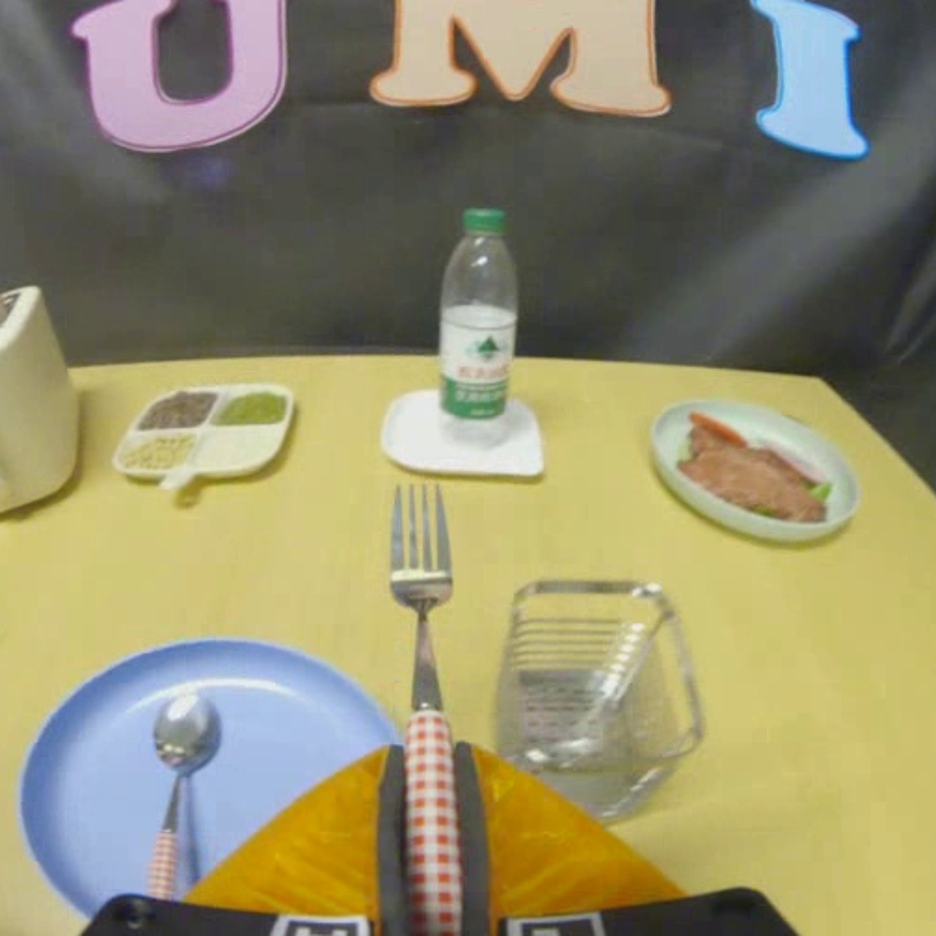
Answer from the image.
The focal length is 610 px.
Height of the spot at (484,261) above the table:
18.7 cm
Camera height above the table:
30.3 cm
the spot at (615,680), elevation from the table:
1.6 cm
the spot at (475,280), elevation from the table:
17.0 cm
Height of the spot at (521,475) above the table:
0.0 cm
